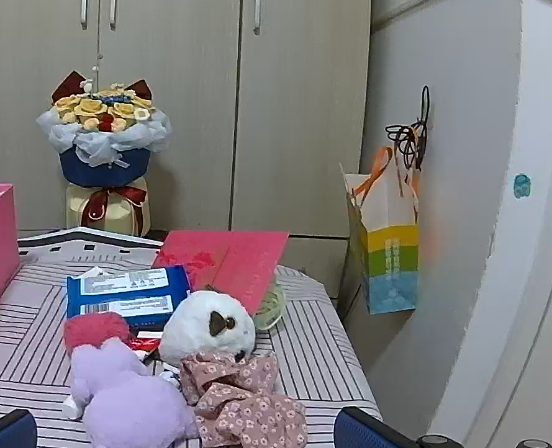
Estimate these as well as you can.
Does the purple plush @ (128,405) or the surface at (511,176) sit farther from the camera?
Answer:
surface at (511,176)
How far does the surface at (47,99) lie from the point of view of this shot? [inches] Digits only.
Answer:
41.5
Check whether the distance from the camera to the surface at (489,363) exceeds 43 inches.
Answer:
Nope.
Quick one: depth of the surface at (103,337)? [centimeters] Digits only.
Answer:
37.0
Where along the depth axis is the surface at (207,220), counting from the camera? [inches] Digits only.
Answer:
49.0
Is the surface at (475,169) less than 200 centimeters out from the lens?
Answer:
Yep.
